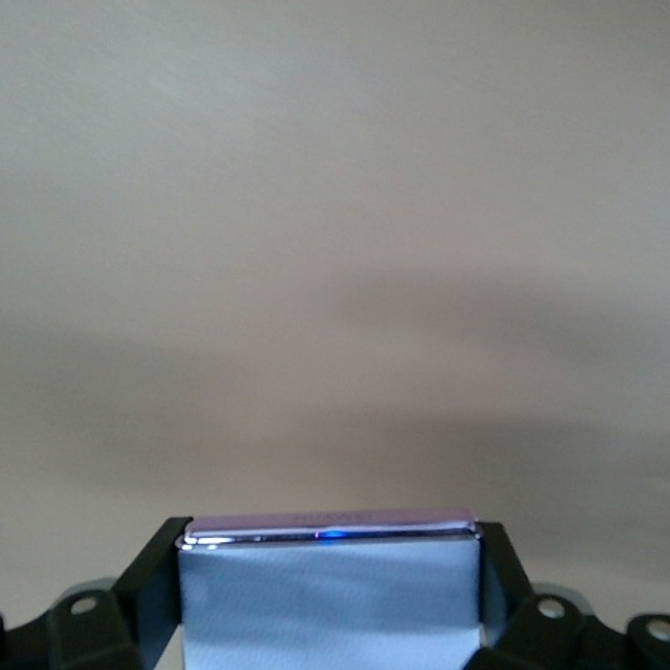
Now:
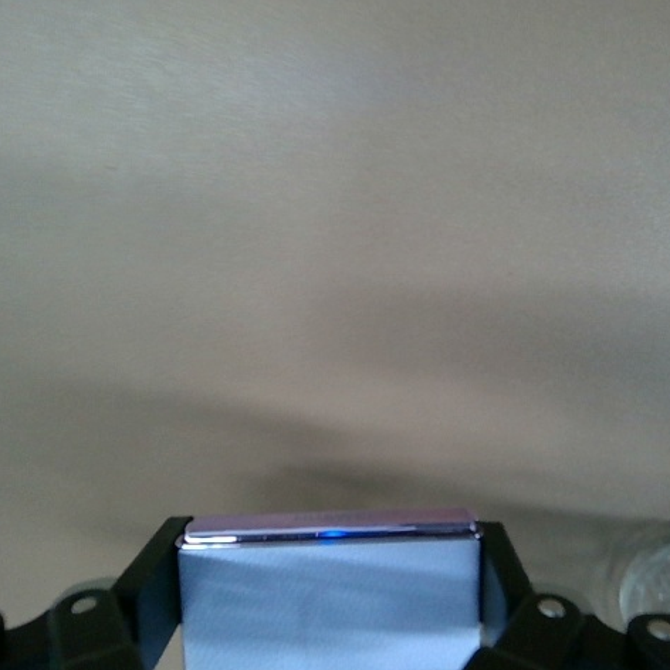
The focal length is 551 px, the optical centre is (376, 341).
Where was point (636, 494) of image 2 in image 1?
out of view
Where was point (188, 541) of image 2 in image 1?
on the gripper
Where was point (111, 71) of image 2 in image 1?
[539, 194]
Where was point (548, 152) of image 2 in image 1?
out of view
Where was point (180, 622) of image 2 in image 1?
on the gripper
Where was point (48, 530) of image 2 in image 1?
[454, 479]
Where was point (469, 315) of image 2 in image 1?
out of view
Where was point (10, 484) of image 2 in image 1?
[433, 451]
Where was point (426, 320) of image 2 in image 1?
out of view
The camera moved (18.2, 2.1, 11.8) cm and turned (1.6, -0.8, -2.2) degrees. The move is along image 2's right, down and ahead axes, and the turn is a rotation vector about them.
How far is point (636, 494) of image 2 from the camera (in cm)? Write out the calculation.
In image 1: out of view, so can't triangulate
Estimated depth ≈ 20.8 cm
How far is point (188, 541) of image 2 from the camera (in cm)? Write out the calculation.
In image 1: it moves with the camera, so can't triangulate
Estimated depth ≈ 13.3 cm
